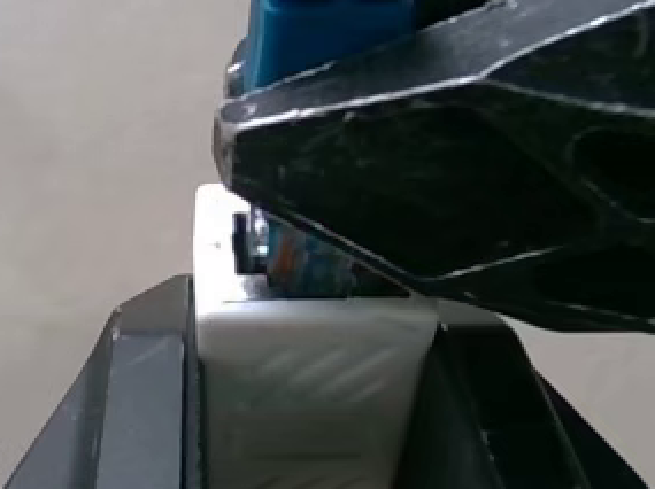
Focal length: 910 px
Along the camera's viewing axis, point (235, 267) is 0.080 meters out.
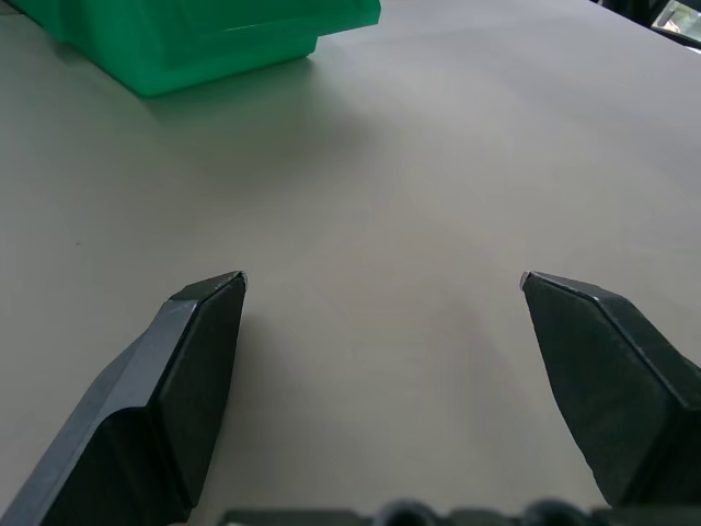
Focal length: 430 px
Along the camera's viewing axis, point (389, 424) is 0.098 meters out.
